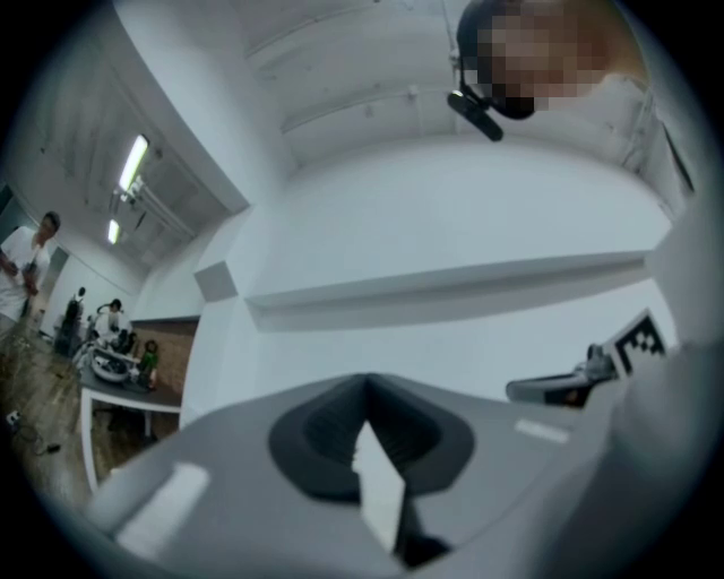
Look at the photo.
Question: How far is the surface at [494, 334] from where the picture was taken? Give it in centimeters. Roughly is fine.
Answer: Roughly 56 cm from the viewpoint.

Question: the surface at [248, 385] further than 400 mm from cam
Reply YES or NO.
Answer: YES

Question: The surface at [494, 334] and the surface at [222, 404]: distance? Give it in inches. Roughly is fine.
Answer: Somewhere around 47 in.

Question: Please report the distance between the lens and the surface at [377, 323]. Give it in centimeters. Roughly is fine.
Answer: About 72 cm.

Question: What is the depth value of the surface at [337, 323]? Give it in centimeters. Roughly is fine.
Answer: The depth is 77 cm.

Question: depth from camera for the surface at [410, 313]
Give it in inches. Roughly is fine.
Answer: It's about 27 in away.

